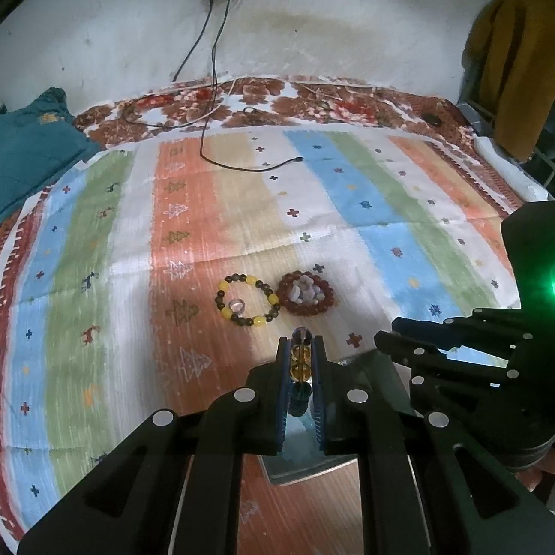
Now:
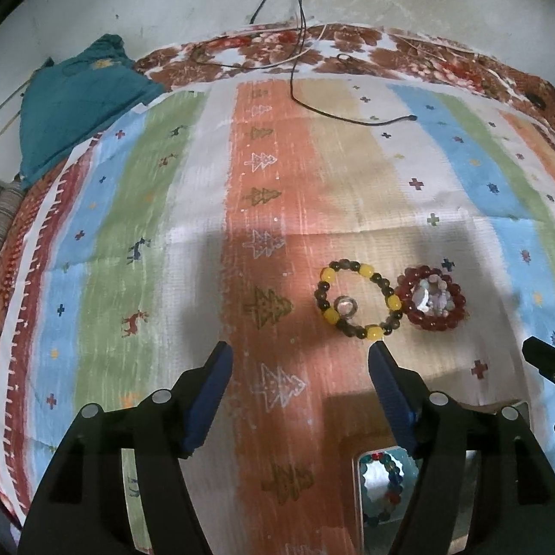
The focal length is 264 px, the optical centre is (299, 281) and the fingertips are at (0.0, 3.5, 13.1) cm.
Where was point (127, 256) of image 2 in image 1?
[81, 287]
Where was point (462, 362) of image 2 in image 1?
[335, 336]
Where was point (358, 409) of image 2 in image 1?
[250, 373]
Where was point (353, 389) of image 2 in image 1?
[246, 360]
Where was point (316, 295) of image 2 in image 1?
[216, 300]
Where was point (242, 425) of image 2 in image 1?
[170, 393]
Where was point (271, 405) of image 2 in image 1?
[189, 376]
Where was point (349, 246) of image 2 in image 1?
[239, 265]
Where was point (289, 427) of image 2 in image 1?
[203, 390]
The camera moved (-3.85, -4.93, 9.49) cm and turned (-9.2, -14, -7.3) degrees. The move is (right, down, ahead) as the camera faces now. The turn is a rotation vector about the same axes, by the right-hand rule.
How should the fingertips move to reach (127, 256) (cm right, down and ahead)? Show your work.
Same point in image 1: (81, 287)
Lens distortion: too large to triangulate
Depth ~ 25.1 cm
Right of the camera ~ -19.5 cm
Down from the camera ~ -2.8 cm
From the fingertips = (right, down, depth) - fingertips = (-19.5, -2.8, 25.1) - (0.0, 3.5, 13.1) = (-19.5, -6.3, 12.0) cm
Between the fingers? no
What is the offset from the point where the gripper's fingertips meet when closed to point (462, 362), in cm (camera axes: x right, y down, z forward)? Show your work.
Same point in image 1: (335, 336)
Lens distortion: too large to triangulate
Depth ~ 20.6 cm
Right of the camera ~ 15.4 cm
Down from the camera ~ 7.7 cm
From the fingertips = (right, down, depth) - fingertips = (15.4, 7.7, 20.6) - (0.0, 3.5, 13.1) = (15.4, 4.2, 7.5) cm
Between the fingers? no
